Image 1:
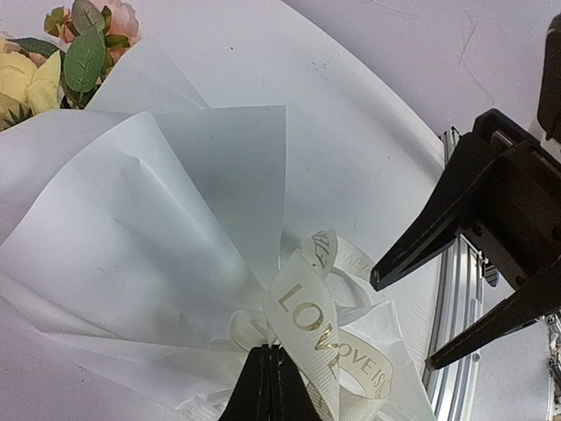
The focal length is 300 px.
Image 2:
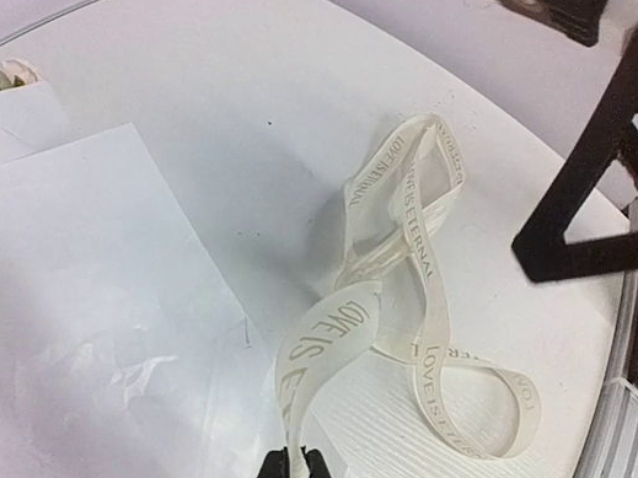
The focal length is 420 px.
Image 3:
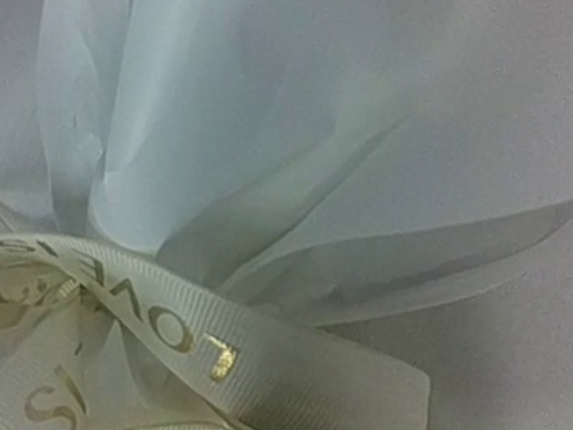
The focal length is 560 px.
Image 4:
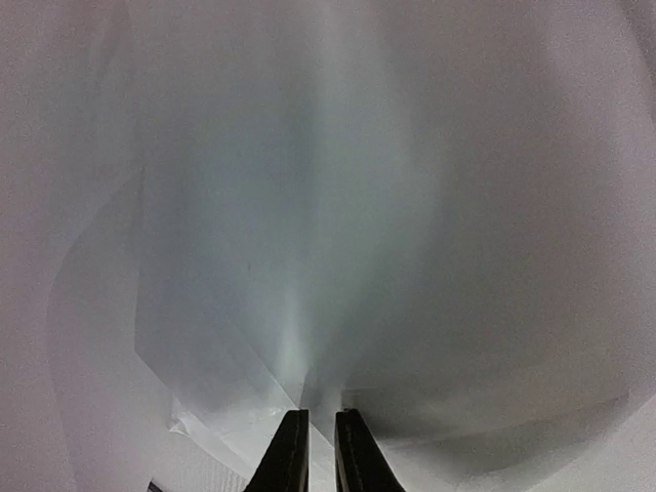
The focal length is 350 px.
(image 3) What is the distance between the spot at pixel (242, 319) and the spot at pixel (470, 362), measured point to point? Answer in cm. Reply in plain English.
The actual distance between the spot at pixel (242, 319) and the spot at pixel (470, 362) is close to 7.6 cm.
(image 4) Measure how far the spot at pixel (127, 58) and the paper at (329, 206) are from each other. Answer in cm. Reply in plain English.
The vector from the spot at pixel (127, 58) to the paper at (329, 206) has a length of 12.5 cm.
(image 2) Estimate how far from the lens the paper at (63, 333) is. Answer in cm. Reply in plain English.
Relative to the camera, the paper at (63, 333) sits at a depth of 17.4 cm.
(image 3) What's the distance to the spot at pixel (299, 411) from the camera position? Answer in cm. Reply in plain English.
Seen from the camera, the spot at pixel (299, 411) lies at a depth of 8.9 cm.
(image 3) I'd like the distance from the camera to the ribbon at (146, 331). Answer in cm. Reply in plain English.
Looking through the camera, the ribbon at (146, 331) is about 9.3 cm away.
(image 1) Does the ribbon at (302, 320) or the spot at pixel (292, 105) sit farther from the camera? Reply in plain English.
Between the ribbon at (302, 320) and the spot at pixel (292, 105), the object deeper in the scene is the spot at pixel (292, 105).
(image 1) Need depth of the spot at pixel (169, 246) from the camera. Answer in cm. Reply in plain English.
The estimated depth of the spot at pixel (169, 246) from the camera is 10.6 cm.
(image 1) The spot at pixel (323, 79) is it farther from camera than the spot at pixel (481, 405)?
yes
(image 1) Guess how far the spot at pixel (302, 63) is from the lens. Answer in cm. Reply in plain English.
The estimated depth of the spot at pixel (302, 63) from the camera is 40.1 cm.
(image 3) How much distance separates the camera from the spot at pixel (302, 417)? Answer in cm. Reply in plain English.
The spot at pixel (302, 417) sits 8.9 cm from the camera.
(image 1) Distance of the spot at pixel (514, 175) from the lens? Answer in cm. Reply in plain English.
The camera is separated from the spot at pixel (514, 175) by 9.7 cm.
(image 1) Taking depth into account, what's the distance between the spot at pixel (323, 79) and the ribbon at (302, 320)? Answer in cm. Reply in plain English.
The actual distance between the spot at pixel (323, 79) and the ribbon at (302, 320) is close to 39.4 cm.
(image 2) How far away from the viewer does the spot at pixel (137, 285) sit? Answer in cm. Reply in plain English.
Along the camera's viewing axis, the spot at pixel (137, 285) is 19.9 cm out.
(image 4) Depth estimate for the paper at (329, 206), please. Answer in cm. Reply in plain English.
As far as I can tell, the paper at (329, 206) is 10.1 cm from the camera.
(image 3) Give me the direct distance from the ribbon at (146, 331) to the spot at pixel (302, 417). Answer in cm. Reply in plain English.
The straight-line distance between the ribbon at (146, 331) and the spot at pixel (302, 417) is 3.0 cm.
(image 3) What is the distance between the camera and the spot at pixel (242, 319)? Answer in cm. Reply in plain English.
From where the picture was taken, the spot at pixel (242, 319) is about 9.1 cm away.
